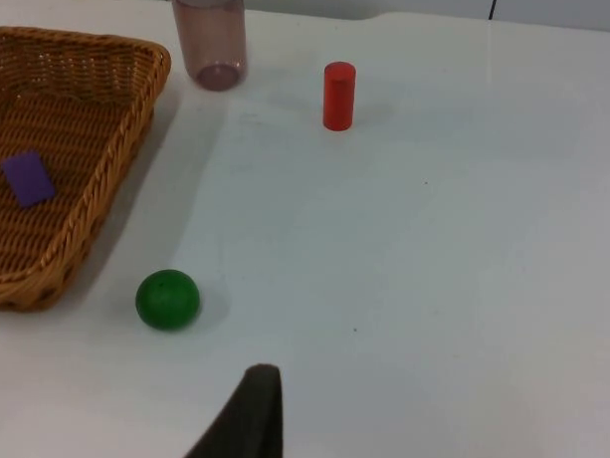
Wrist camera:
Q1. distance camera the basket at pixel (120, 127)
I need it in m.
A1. approx. 0.500 m

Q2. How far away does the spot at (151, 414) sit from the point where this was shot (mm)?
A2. approx. 399 mm

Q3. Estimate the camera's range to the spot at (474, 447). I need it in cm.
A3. approx. 38.5 cm

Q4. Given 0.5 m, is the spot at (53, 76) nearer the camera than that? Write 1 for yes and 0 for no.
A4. 0

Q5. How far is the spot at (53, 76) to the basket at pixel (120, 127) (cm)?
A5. approx. 15.9 cm

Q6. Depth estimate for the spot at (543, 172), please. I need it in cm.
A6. approx. 55.9 cm

